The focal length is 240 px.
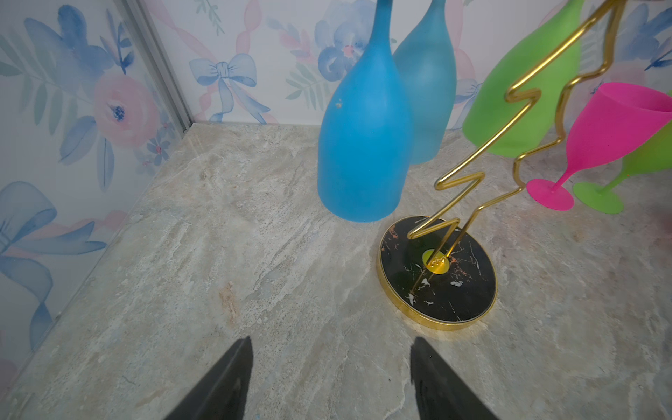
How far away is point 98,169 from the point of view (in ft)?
1.27

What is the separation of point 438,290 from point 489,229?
6.39 inches

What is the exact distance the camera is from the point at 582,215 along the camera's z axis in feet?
1.32

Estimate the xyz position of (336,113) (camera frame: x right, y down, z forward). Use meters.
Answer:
(0.004, -0.065, 0.161)

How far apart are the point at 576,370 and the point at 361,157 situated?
34.1 centimetres

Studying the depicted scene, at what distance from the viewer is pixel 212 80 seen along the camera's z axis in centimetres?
52.5

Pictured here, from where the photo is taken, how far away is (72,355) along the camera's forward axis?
265 mm

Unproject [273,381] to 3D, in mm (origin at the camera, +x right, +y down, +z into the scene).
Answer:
(-61, 166, 253)

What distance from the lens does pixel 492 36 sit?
45.6 centimetres

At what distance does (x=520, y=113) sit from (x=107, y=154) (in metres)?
0.57

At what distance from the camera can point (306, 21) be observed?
447 mm

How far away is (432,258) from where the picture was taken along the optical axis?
30.3 centimetres

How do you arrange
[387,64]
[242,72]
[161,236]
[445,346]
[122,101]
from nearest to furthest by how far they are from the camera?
[387,64], [445,346], [161,236], [122,101], [242,72]

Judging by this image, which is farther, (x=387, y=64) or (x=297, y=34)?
(x=297, y=34)

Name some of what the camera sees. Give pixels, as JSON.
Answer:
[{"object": "gold wire wine glass rack", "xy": [436, 268]}]

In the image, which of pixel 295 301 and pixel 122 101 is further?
pixel 122 101

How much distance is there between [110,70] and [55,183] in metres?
0.21

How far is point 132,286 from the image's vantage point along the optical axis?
12.37 inches
